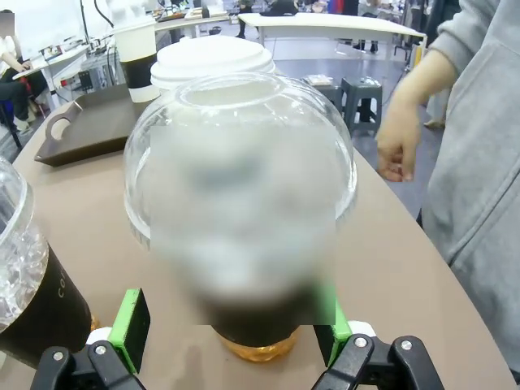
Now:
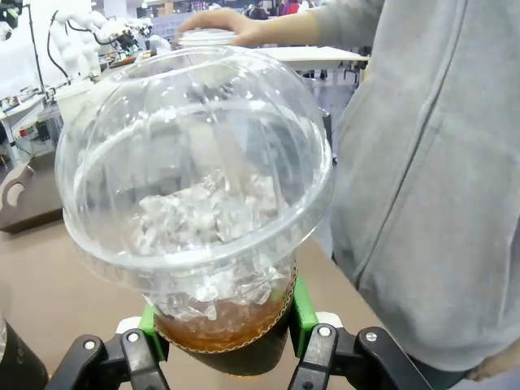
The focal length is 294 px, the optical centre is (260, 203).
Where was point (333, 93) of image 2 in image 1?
[385, 66]
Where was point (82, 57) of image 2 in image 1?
[129, 10]
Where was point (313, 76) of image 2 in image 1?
[363, 48]
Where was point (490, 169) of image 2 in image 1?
out of view
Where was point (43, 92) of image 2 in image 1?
[87, 42]
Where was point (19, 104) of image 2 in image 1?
[62, 53]
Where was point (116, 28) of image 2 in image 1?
out of view
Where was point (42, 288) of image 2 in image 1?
[85, 222]
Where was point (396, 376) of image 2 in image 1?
on the gripper
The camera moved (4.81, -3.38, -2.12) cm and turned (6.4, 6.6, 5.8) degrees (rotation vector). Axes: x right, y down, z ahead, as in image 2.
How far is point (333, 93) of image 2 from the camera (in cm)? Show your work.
In image 1: (385, 66)
Lens distortion: too large to triangulate
Depth ≈ 411.7 cm
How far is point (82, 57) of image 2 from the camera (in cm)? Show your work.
In image 1: (129, 10)
Lens distortion: too large to triangulate
Depth ≈ 178.8 cm
